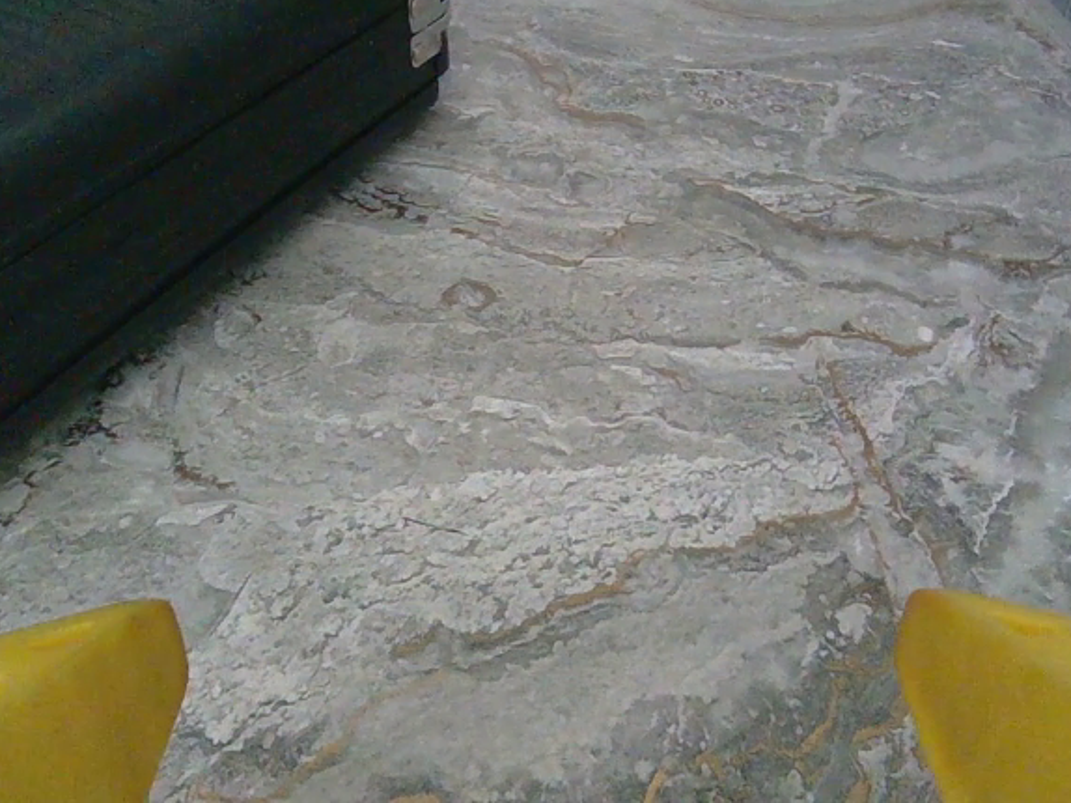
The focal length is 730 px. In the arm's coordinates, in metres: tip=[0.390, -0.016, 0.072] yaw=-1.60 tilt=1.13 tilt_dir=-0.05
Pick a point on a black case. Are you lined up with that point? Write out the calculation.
Black case: at (152, 70)
Where the gripper would land if it went straight down: (533, 730)
Gap right in the picture: about -0.079 m
Gap up in the picture: about 0.110 m
Picture right, in the arm's axes = (cos(yaw), sin(yaw)) = (cos(-1.60), sin(-1.60)) = (-0.029, -1.000)
Picture up, in the arm's axes = (-sin(yaw), cos(yaw)) = (1.000, -0.029)
Move = gap right * picture right + gap up * picture up = -0.079 * (-0.029, -1.000) + 0.110 * (1.000, -0.029) = (0.112, 0.076) m
Goal = tip + move = (0.390, -0.016) + (0.112, 0.076) = (0.502, 0.060) m
Distance to move = sqrt(0.112^2 + 0.076^2) = 0.135 m
Lined up (within 0.02 m)? 0.135 >= 0.02, so no
